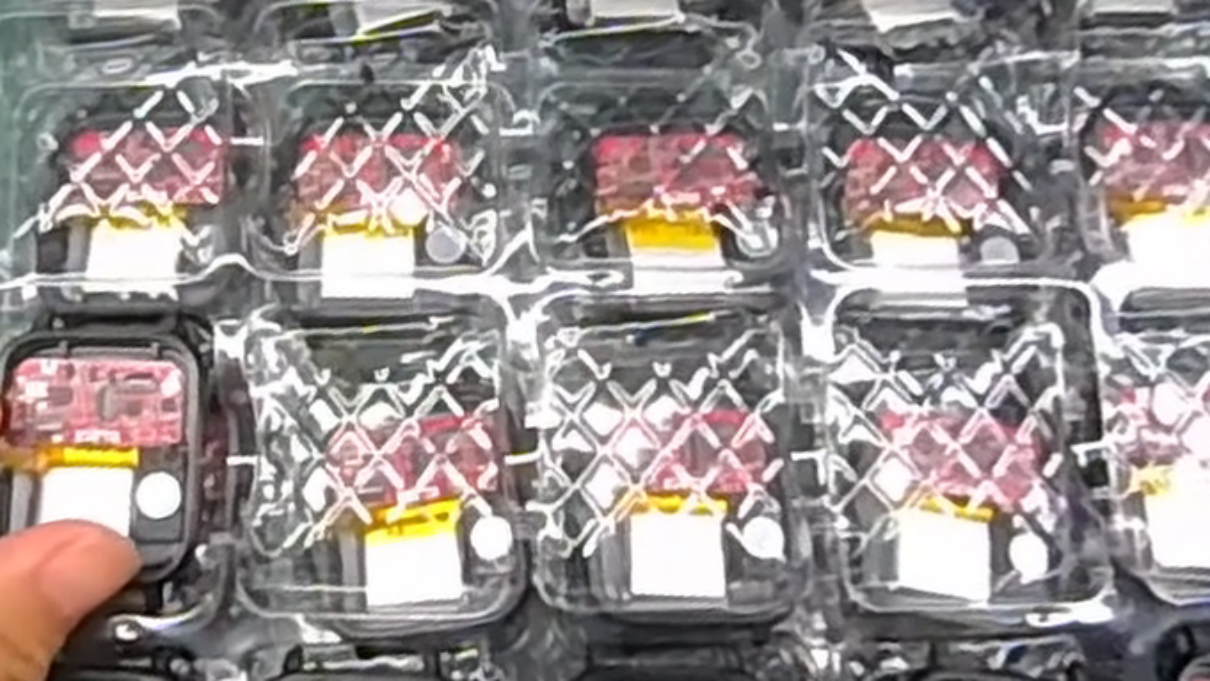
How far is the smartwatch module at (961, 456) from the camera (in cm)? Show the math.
Opposite edges: (972, 301), (974, 622)
Physical size ≈ 5.7 cm
Apparent size = √((974 − 972)² + (622 − 301)²) = 321 px
Focal length ≈ 1300 px
Depth = focal length × physical size ÷ apparent size = 1300 × 5.7 ÷ 321 = 23.1 cm
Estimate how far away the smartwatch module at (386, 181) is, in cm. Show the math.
Opposite edges: (275, 193), (499, 193)
Physical size ≈ 4.1 cm
Apparent size = 499 − 275 = 224 px
Depth = focal length × physical size ÷ apparent size = 1300 × 4.1 ÷ 224 = 23.8 cm
